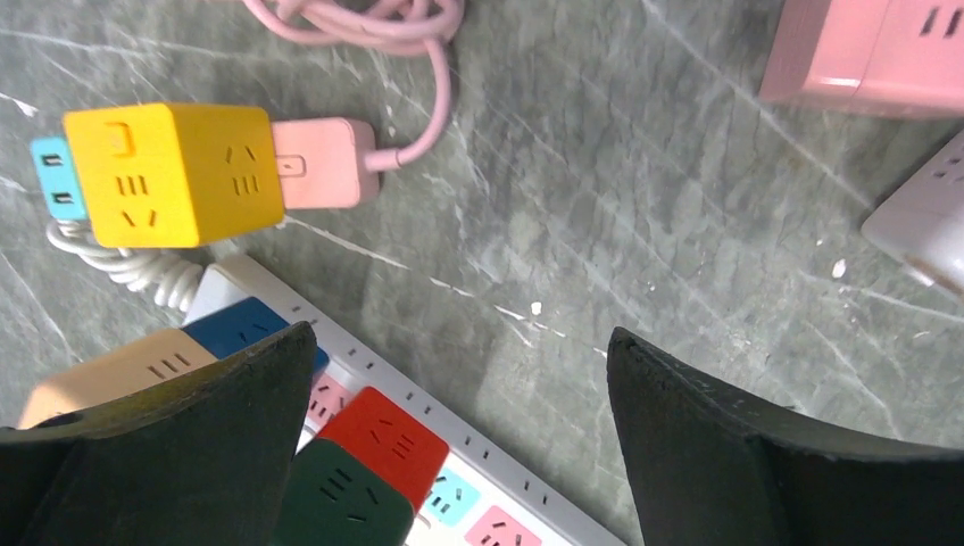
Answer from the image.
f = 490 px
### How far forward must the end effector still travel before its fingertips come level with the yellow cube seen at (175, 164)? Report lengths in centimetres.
In the gripper's forward direction, the gap from the tips to the yellow cube seen at (175, 164) measures 7.8 centimetres.

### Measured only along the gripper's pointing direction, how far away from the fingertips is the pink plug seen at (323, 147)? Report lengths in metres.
In the gripper's forward direction, the gap from the tips to the pink plug seen at (323, 147) measures 0.122 metres.

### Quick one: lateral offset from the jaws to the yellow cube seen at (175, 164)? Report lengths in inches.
Centering the tool tip on the yellow cube seen at (175, 164) calls for a sideways translation of 4.7 inches left.

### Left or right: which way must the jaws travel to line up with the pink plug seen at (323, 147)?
With respect to the fingers, the pink plug seen at (323, 147) is located on the left.

